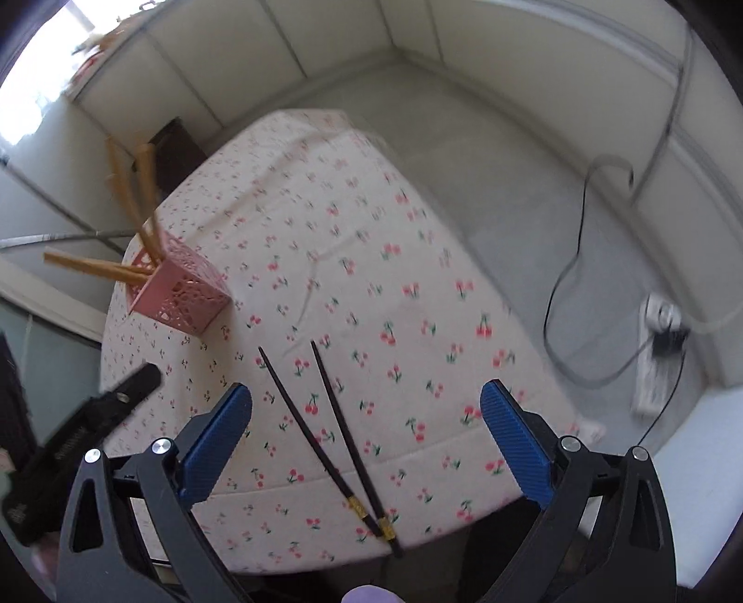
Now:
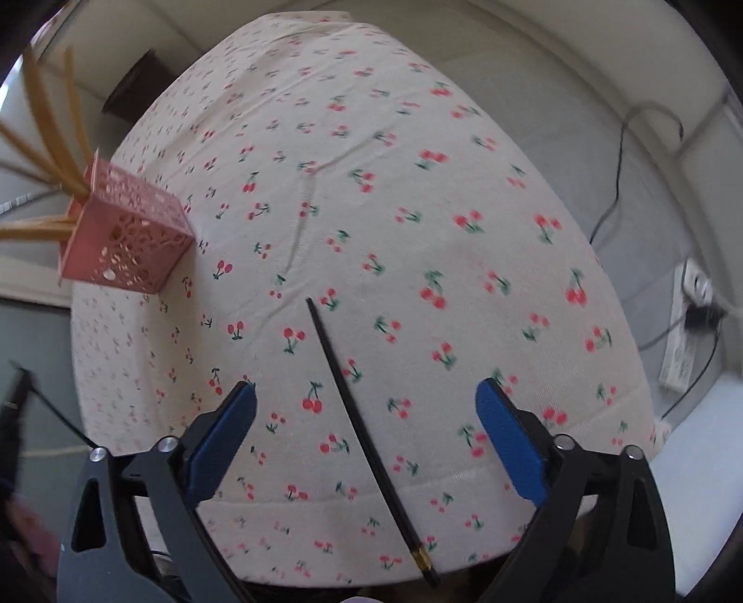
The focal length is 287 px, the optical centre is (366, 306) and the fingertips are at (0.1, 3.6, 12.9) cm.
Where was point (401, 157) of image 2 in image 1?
[372, 249]
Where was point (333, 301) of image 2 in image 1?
[327, 342]
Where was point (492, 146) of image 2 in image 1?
[431, 240]
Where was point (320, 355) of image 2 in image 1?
[318, 376]
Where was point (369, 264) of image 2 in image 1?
[350, 319]
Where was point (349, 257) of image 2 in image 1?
[338, 315]
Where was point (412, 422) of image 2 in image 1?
[375, 417]
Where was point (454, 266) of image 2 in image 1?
[402, 319]
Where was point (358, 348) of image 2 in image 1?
[342, 371]
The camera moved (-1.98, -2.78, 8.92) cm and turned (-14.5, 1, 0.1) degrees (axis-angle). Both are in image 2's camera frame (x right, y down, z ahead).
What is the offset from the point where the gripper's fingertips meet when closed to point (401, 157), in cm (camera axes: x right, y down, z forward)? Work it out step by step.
In image 1: (372, 249)
Lens distortion: too large to triangulate
Estimated depth ≈ 15.3 cm
Right of the camera ≈ 2.1 cm
Down from the camera ≈ -8.9 cm
Offset = (right, down, depth) - fingertips = (2.1, -8.9, 15.3) - (0.1, 3.6, 12.9) = (2.0, -12.5, 2.4) cm
Would the fingertips close on that exact spot? no
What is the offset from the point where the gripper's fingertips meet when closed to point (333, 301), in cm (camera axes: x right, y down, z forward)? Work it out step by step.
In image 1: (327, 342)
Lens distortion: small
With the camera's turn undone = (327, 342) rotated by (14.5, -1, -0.1) degrees = (322, 269)
Shift in y = 269 - 301 = -32 px
Pixels from centre = 269 - 306 = -37 px
Depth = (focal length * move down - pixels from centre * move ahead) / shift = (287 * (-2.78) - (-37) * 8.92) / (-32) = (-797.86 - (-330.04)) / (-32) = -467.82 / (-32) = 14.6 cm
Right of the camera = (x - centre x) * depth / focal length = (333 - 366) * 14.6 / 287 = -1.7 cm
Down from the camera = (y - centre y) * depth / focal length = (301 - 306) * 14.6 / 287 = -0.3 cm
Offset = (right, down, depth) - fingertips = (-1.7, -0.3, 14.6) - (0.1, 3.6, 12.9) = (-1.8, -3.9, 1.7) cm
Would the fingertips close on that exact spot? no
